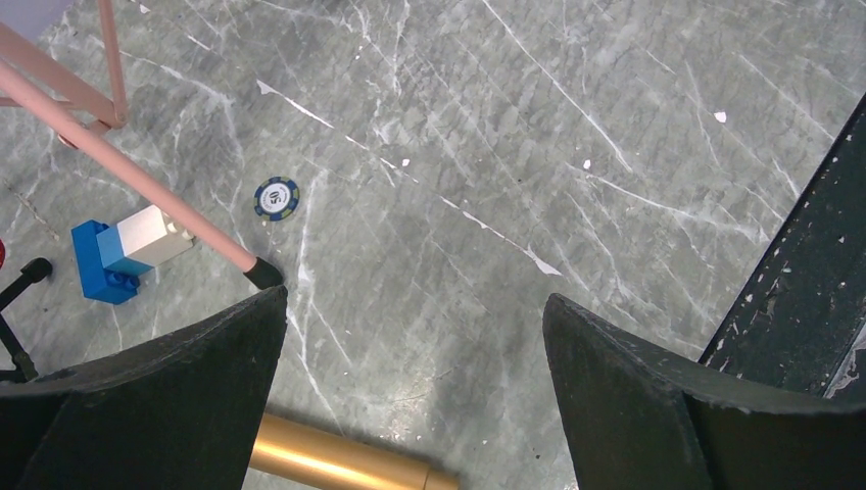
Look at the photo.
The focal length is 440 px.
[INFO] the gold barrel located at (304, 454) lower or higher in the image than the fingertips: lower
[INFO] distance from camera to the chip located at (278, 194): 0.371m
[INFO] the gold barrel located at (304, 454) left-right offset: 0.075m to the left
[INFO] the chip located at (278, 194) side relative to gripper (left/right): left
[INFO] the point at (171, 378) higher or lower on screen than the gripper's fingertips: lower
